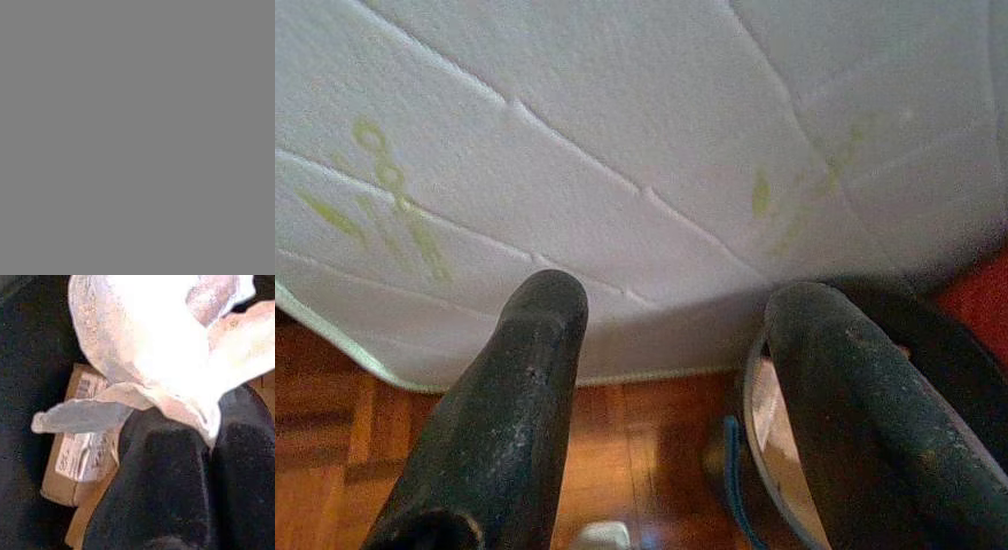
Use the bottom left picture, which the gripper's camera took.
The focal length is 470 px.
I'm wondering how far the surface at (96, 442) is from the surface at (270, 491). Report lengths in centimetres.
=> 37.1 centimetres
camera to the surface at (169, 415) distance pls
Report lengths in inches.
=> 3.0 inches
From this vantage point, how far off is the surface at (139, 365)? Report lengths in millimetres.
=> 80 millimetres
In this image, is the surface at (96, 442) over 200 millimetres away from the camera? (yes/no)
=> yes
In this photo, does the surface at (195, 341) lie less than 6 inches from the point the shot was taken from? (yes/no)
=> yes
